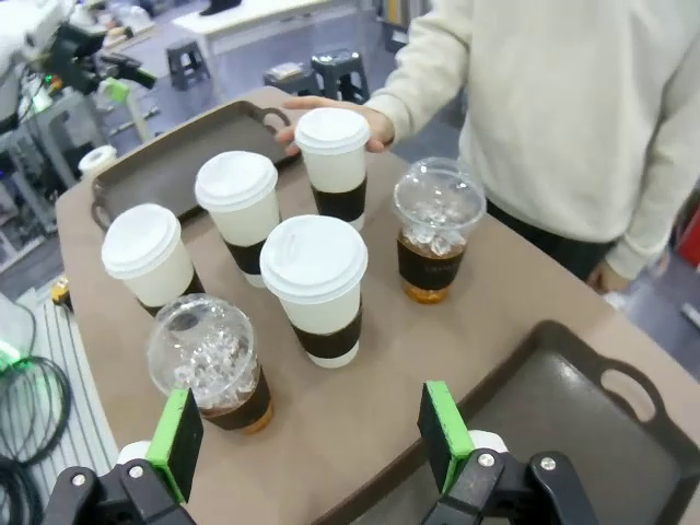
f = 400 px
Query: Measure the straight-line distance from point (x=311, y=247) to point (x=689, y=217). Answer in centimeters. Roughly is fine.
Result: Just about 220 cm.
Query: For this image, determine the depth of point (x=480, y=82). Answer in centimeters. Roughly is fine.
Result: Around 54 cm.
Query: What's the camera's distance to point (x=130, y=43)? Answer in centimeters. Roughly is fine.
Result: It's 155 cm away.
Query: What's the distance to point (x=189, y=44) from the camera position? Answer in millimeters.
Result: It's about 2771 mm away.
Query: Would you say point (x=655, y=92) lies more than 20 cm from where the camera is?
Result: Yes
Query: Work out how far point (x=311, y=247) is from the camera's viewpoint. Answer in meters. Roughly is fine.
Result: Maybe 0.32 m.
